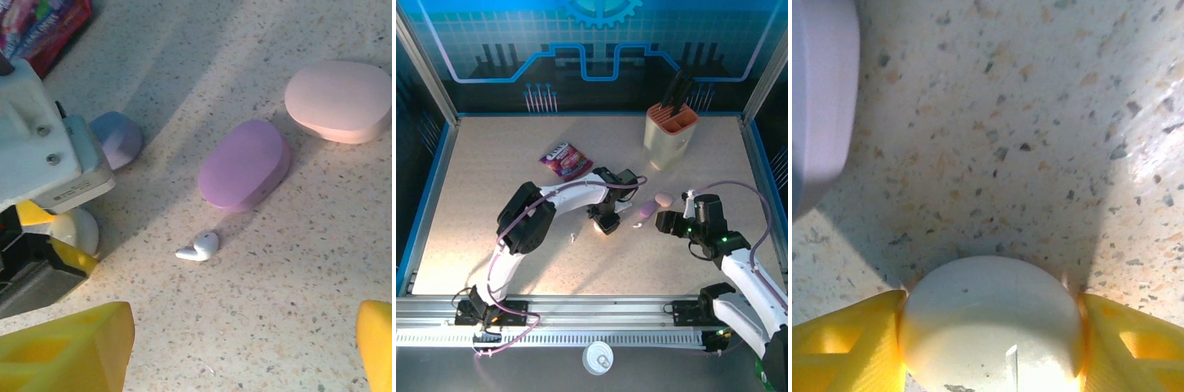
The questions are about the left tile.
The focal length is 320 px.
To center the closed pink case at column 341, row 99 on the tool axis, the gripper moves 2 in right and 2 in up.
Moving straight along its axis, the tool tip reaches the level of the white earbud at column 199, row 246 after 4 in.
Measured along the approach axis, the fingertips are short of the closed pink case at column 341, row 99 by 4 in.
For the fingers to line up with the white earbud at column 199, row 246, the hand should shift 1 in left.
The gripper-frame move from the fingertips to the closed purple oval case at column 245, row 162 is 0 in right, 0 in up and 4 in forward.
